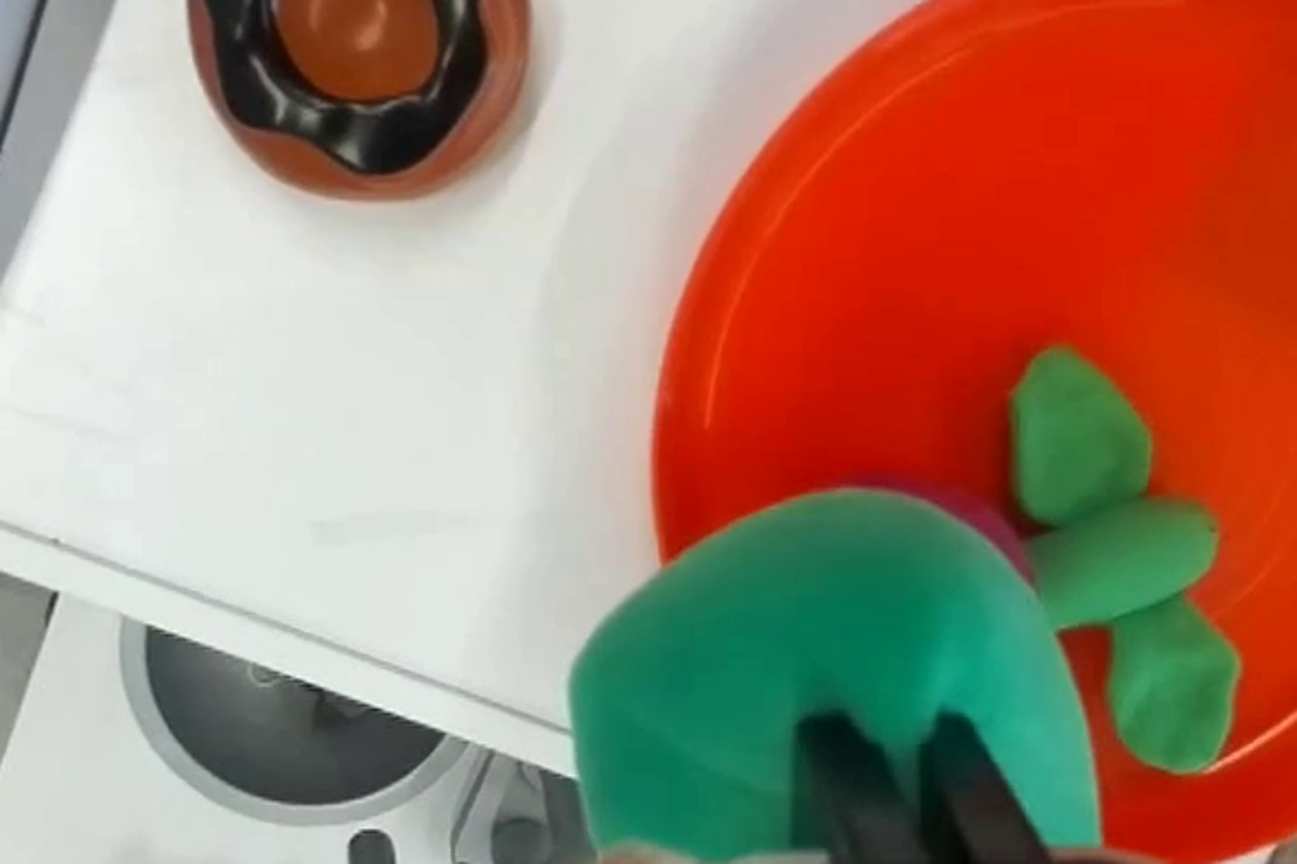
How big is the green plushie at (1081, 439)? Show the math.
True size ≈ 3.1 cm
Edge pixels: (1079, 354), (1084, 514)
Size in the image = √((1084 - 1079)² + (514 - 354)²) = 160 px
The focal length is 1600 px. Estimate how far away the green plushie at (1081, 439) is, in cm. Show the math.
Distance from the camera = focal length · true size / size in the image = 1600 · 3.1 / 160 = 31.0 cm
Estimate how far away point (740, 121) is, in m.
0.303
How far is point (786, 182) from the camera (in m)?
0.297
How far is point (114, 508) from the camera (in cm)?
31.5
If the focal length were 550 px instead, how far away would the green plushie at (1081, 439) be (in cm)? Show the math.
Distance from the camera = focal length · true size / size in the image = 550 · 3.1 / 160 = 10.7 cm
